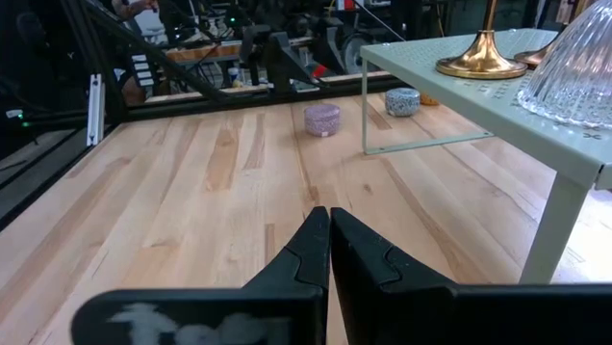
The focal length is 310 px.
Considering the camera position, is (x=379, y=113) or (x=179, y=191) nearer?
(x=179, y=191)

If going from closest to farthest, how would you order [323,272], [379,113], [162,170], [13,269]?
[323,272] < [13,269] < [162,170] < [379,113]

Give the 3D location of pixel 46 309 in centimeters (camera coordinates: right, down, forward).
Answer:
(-22.3, 11.8, 26.7)

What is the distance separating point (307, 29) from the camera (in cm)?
48.2

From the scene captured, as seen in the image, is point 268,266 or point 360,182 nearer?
point 268,266

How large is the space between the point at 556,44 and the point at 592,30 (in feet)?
0.05

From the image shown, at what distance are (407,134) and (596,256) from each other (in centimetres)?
28.5

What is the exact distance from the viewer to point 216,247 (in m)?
0.32

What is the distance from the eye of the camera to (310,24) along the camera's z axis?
1.597 feet

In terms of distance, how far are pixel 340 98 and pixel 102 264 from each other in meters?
0.53

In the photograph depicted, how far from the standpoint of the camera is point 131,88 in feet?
2.26

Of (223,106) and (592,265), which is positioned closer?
(592,265)

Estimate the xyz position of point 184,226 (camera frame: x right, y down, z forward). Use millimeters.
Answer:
(-136, 61, 350)

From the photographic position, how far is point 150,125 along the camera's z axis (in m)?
0.64

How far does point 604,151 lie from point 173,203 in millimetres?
391

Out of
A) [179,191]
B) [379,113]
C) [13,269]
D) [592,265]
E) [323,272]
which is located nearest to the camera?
[323,272]

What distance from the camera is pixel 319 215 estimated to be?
9.8 centimetres

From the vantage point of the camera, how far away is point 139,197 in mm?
409

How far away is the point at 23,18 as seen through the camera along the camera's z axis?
604mm

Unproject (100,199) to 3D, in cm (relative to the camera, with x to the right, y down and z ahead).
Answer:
(-27.3, 3.6, 41.2)

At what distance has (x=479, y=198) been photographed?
1.151ft

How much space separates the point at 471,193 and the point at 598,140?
0.23 m
